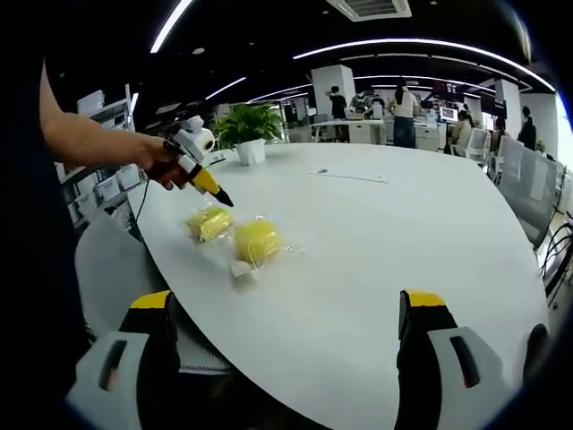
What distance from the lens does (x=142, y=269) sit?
31.4 centimetres

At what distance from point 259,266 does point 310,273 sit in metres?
0.085

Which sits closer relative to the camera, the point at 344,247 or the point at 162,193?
the point at 344,247

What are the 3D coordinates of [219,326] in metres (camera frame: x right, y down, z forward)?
(-0.088, 0.148, 0.200)

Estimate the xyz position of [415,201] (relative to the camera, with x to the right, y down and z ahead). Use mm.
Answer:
(331, -28, 409)

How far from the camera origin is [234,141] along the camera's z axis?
90.2 centimetres

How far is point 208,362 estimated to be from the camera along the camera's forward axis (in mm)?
151

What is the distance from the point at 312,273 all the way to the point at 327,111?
5951 mm

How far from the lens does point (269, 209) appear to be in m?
0.486

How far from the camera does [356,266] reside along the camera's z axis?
26.5 cm

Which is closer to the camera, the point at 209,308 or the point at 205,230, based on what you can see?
the point at 209,308

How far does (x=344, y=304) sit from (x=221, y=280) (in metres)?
0.191

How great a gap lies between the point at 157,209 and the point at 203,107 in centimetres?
653.5

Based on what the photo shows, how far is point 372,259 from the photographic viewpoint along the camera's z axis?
10.69 inches

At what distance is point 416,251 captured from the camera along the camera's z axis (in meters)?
0.261

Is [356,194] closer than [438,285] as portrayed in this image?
No

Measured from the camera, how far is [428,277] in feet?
0.684
